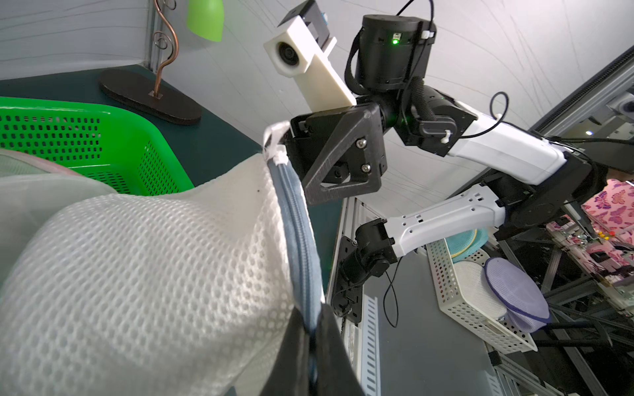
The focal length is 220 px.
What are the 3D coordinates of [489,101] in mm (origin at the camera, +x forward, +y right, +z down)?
(562, 448, -213)

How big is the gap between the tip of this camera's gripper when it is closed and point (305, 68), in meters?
0.16

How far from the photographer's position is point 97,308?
8.7 cm

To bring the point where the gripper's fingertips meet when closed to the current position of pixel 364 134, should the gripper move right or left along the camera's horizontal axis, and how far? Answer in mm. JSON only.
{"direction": "right", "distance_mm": 39}

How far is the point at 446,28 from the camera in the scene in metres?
0.51

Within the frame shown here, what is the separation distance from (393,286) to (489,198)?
1.031 feet

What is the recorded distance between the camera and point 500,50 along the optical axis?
0.51 m

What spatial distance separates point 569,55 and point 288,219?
0.76m

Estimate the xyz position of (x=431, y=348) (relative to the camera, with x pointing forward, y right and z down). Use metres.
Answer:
(0.518, 0.275, 0.343)

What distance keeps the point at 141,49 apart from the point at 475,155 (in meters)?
0.87

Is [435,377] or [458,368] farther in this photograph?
[458,368]

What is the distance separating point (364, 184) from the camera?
0.587ft

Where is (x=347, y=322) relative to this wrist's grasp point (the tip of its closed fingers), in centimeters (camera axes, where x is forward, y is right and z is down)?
(35.2, 6.8, 19.7)

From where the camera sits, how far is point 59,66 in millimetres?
487

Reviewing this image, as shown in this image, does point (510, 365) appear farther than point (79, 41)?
Yes

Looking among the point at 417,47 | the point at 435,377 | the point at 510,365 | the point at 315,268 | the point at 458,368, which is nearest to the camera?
the point at 315,268

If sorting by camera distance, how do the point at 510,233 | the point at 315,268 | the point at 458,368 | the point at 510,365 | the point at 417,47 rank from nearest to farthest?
1. the point at 315,268
2. the point at 417,47
3. the point at 510,233
4. the point at 458,368
5. the point at 510,365

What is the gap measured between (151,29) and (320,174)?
2.605 feet

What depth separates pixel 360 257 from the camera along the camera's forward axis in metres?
0.46

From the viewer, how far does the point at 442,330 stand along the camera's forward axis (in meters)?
0.58

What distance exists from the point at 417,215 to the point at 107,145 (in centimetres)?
56.8

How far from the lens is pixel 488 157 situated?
28.9cm

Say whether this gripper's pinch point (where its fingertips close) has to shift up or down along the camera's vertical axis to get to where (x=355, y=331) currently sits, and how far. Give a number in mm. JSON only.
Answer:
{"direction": "down", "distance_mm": 211}

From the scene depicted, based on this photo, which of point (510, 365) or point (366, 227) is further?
point (510, 365)

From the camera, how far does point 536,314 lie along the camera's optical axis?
582 millimetres

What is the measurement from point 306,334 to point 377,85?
0.693 ft

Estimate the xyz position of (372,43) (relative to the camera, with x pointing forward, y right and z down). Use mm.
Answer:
(201, 54, -125)
